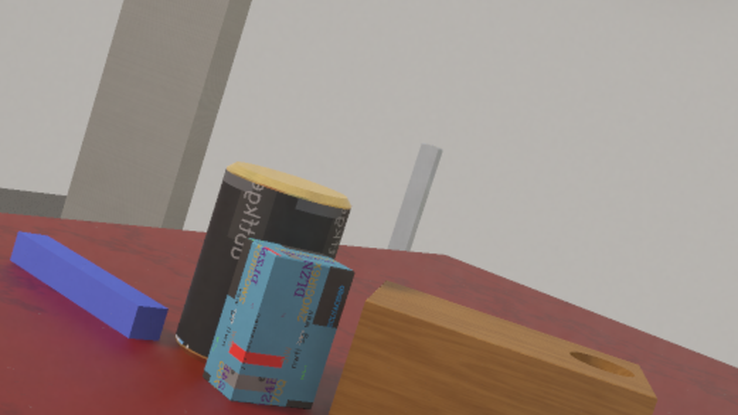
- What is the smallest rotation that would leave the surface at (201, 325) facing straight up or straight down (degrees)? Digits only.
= 90
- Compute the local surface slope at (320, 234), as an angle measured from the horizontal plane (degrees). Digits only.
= 90
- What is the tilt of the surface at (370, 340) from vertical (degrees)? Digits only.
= 0
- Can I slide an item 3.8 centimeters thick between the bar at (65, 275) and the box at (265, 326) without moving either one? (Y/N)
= Y.
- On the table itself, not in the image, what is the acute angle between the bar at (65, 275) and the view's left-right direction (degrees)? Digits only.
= 46
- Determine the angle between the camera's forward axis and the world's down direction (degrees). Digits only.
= 85
